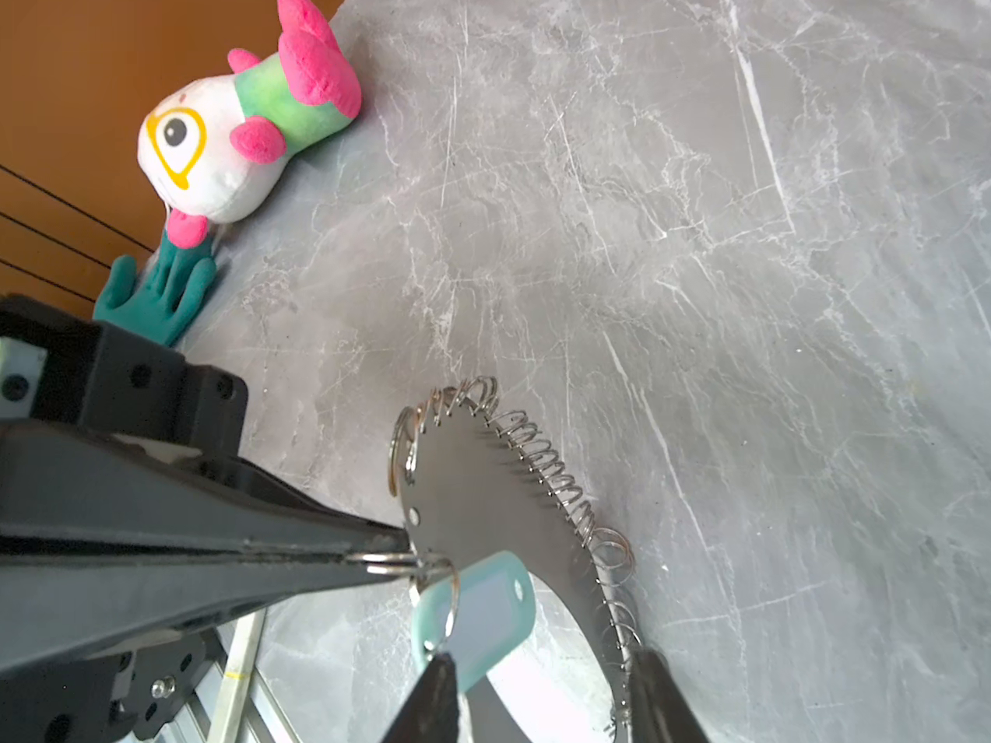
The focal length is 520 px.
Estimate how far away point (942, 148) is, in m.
0.271
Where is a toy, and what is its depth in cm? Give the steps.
Position in the image: (220, 135)
Endpoints: (161, 197), (336, 41)
Size in pixels = sqrt((336 - 161)^2 + (197 - 41)^2) = 234 px
Real size ≈ 17.7 cm
Distance = focal length * real size / size in pixels = 520 * 17.7 / 234 = 39.3 cm
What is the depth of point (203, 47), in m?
0.513
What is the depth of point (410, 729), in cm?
7.5
